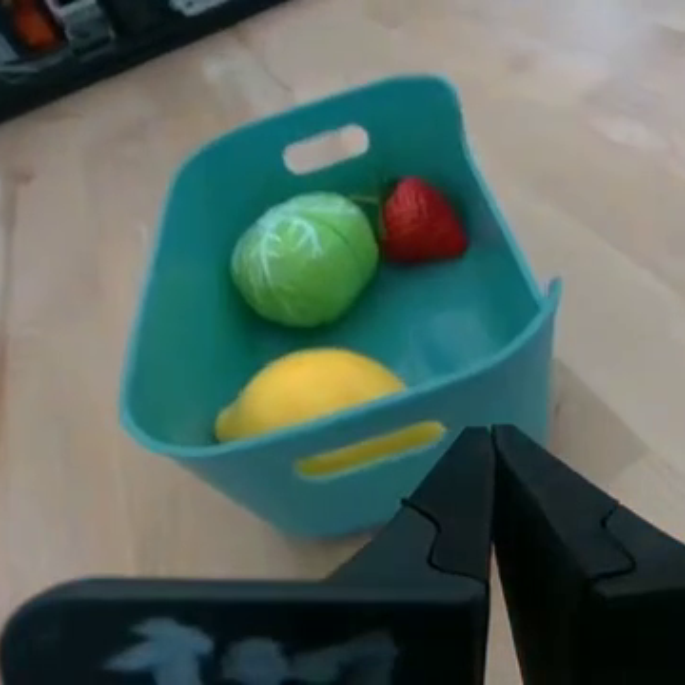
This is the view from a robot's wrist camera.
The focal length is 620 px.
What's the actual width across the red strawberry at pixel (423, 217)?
Approximately 3.0 centimeters
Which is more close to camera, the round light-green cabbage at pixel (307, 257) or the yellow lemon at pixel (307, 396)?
The yellow lemon
